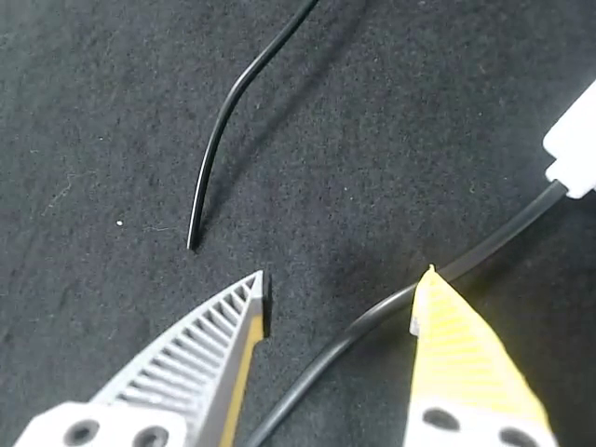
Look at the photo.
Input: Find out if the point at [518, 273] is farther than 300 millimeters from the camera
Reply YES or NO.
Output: NO
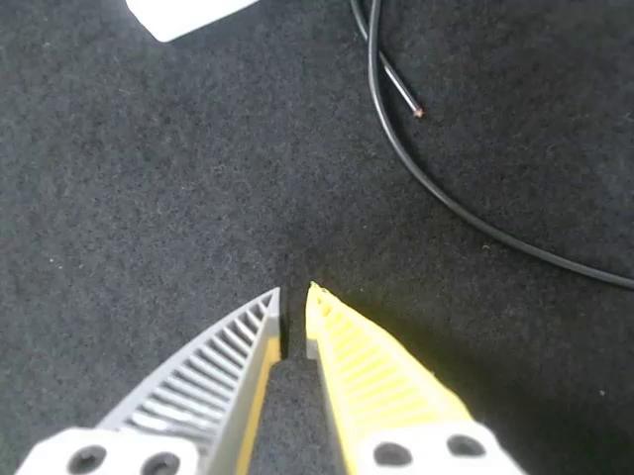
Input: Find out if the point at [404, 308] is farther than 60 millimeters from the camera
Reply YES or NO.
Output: YES
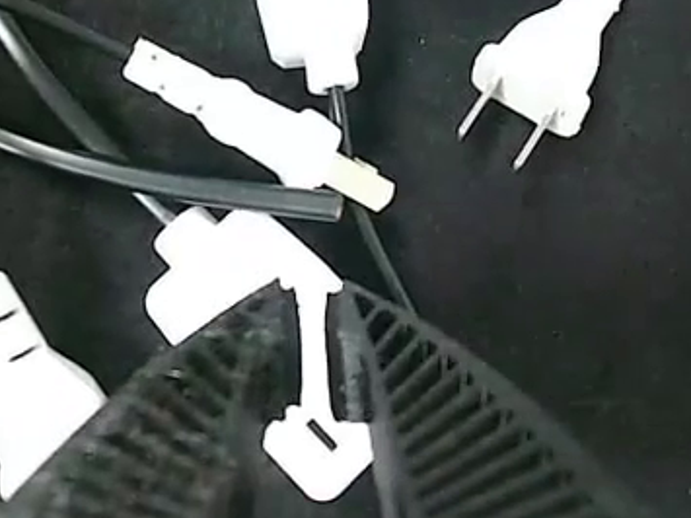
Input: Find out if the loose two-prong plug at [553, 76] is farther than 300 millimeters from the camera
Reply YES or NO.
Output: NO
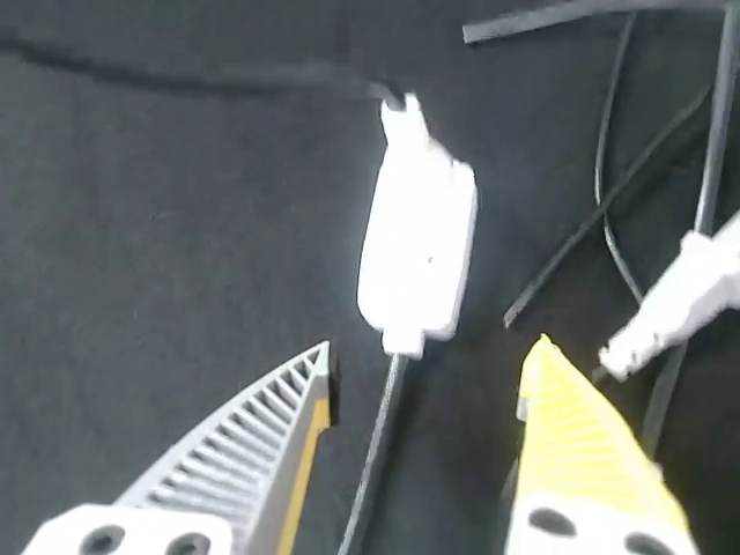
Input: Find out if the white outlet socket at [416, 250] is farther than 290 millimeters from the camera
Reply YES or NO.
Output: NO
